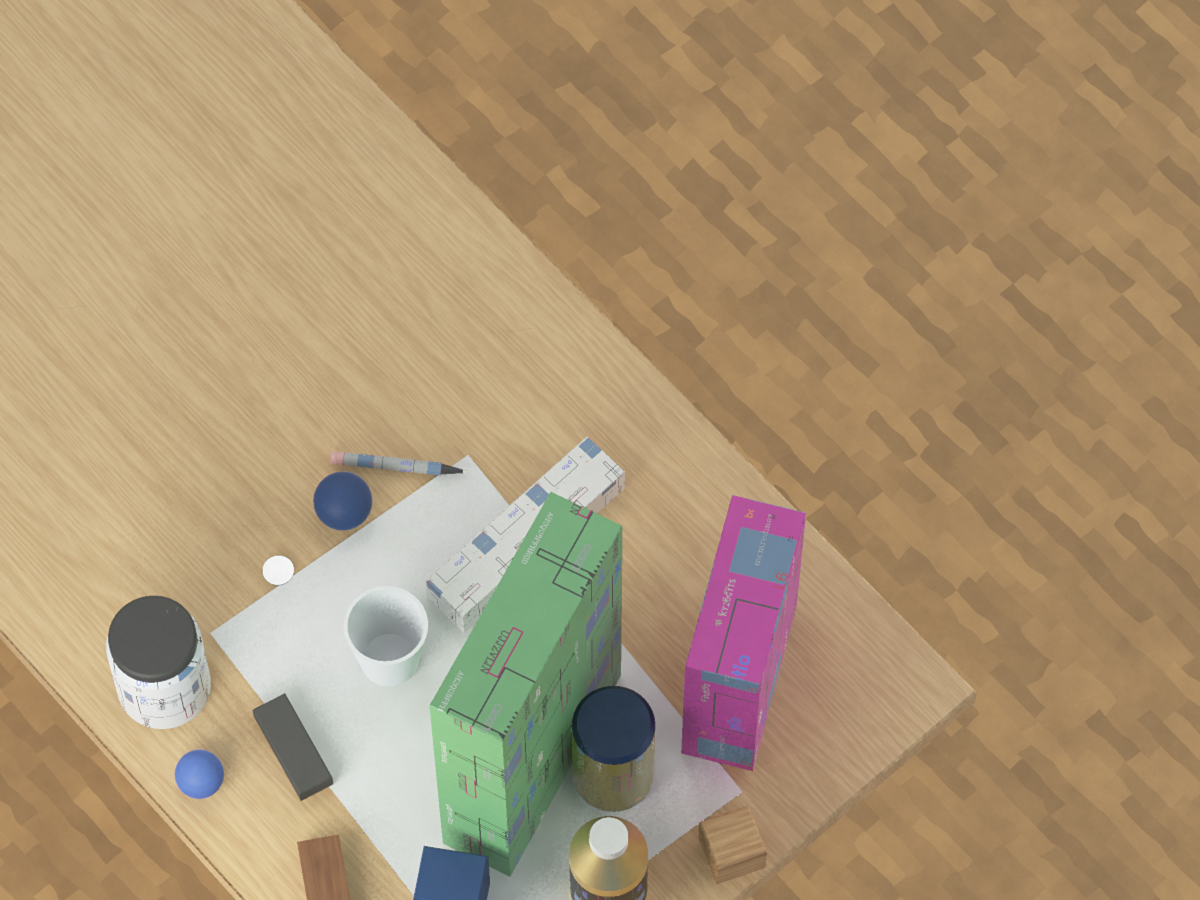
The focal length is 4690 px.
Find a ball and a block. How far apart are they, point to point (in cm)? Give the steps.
Ball: pixel (342, 501), depth ≈ 385.0 cm
Block: pixel (293, 747), depth ≈ 379.4 cm
Difference in the image plane ≈ 20.2 cm
Depth difference = 385.0 - 379.4 = 5.6 cm
Total distance = sqrt(difference in the image plane^2 + depth difference^2) = sqrt(20.2^2 + 5.6^2) = 21.0 cm
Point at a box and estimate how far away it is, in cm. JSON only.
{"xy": [742, 632], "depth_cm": 364.0}
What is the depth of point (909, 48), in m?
4.766
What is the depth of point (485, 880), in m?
3.715
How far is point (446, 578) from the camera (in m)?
3.833
